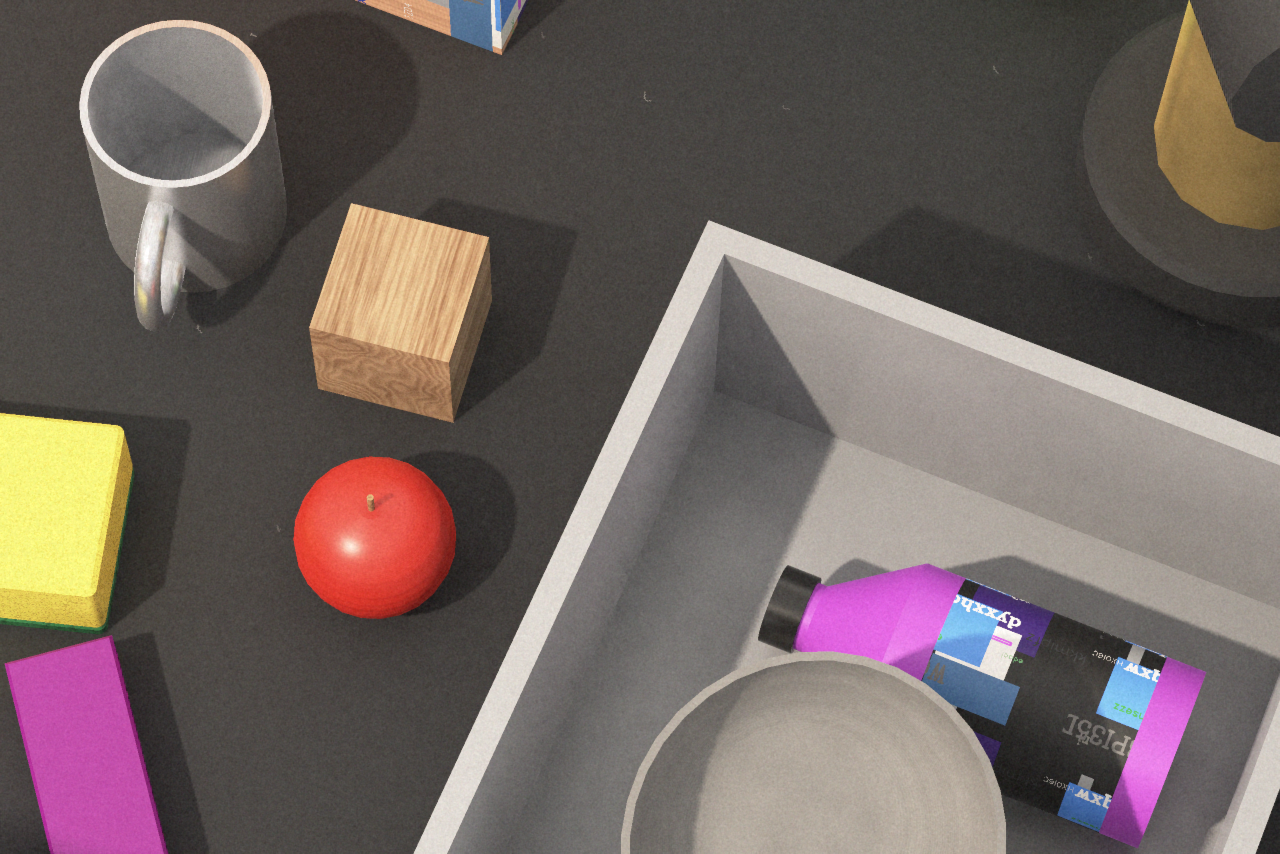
From the viewpoint of this shot, is the cube at (x=401, y=312) under 3 ft away?
no
Guess how far the bottle at (x=1013, y=683) is from the lens. Tell me briefly.
The z-distance from the camera to the bottle at (x=1013, y=683) is 4.6 ft.
the depth at the mug at (x=182, y=131)? Tell me briefly.
The z-distance from the camera to the mug at (x=182, y=131) is 5.1 ft.
Tell me the distance from the viewpoint to point (x=777, y=779). Tell me briefly.
The estimated depth of point (x=777, y=779) from the camera is 4.4 ft.
How far back from the lens is point (x=625, y=693)? Tell me briefly.
From where the picture was taken, point (x=625, y=693) is about 4.8 ft away.
